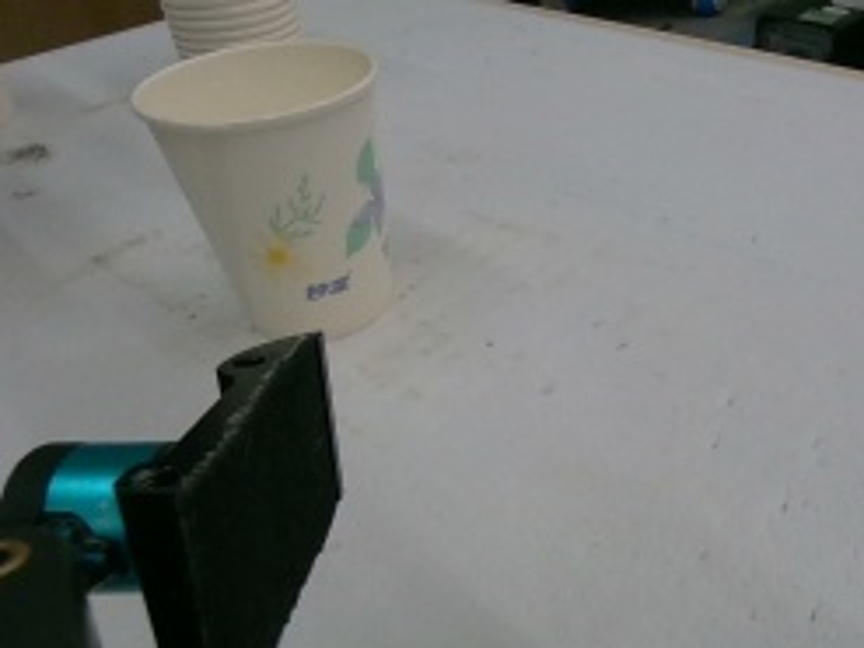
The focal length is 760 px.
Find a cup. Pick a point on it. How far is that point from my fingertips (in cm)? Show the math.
Where the fingertips would meet: pixel (605, 463), depth ≈ 11.2 cm
Cup: pixel (243, 148), depth ≈ 21.2 cm
Ahead = object depth - fingertip depth = 21.2 - 11.2 = 10.0 cm
Right of the fingertips ≈ -9.3 cm
Down from the fingertips ≈ -8.2 cm
Distance = √(ahead² + right² + down²) = √(10.0² + (-9.3)² + (-8.2)²) = 15.9 cm
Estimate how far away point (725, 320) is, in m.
0.260
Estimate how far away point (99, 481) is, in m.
0.080
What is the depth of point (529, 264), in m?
0.293
